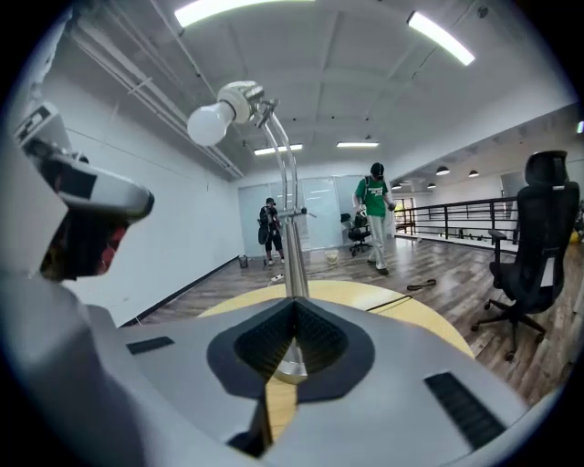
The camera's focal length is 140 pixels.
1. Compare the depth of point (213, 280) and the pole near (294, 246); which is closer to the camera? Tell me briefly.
Looks like the pole near (294, 246).
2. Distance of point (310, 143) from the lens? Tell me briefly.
Close to 4.31 m.
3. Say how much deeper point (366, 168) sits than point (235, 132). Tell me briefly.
1.13 m more distance.
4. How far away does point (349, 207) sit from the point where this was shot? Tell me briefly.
Depth: 4.46 m.
